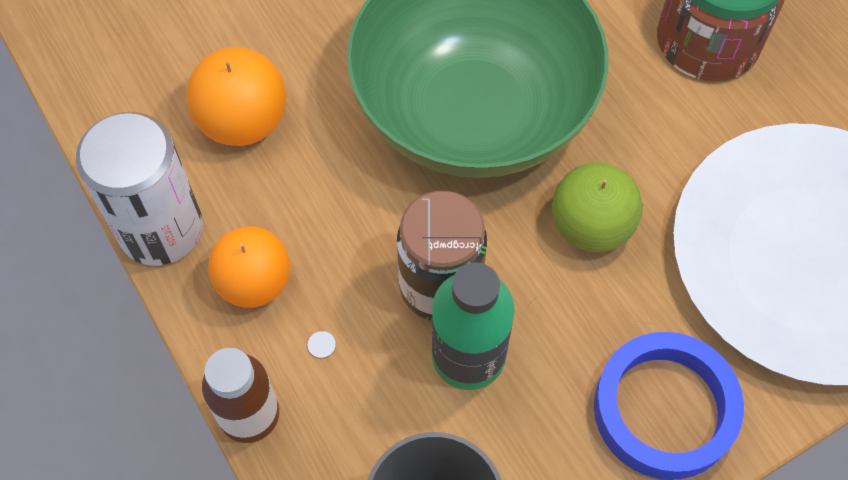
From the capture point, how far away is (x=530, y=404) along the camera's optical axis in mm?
810

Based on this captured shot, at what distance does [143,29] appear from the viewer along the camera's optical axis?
3.124 feet

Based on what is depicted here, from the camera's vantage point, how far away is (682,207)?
85.2cm

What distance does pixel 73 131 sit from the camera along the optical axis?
2.982 feet

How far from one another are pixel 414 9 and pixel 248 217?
218 mm

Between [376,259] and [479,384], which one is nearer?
[479,384]

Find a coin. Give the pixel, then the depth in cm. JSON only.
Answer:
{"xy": [321, 344], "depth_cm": 82.7}

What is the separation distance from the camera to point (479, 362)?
76.2 cm

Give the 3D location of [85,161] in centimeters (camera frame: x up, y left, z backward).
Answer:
(5.3, 22.8, -75.7)

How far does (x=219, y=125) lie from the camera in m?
0.85

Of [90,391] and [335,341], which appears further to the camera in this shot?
[90,391]

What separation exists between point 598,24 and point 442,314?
282 mm

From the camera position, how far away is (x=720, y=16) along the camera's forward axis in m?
0.85

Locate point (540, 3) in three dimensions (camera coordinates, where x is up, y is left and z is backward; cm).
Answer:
(19.2, -9.5, -91.3)

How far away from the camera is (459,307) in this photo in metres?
0.71

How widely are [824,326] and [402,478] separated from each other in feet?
1.11

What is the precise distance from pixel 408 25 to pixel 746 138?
0.935ft

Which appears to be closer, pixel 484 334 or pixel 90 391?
pixel 484 334
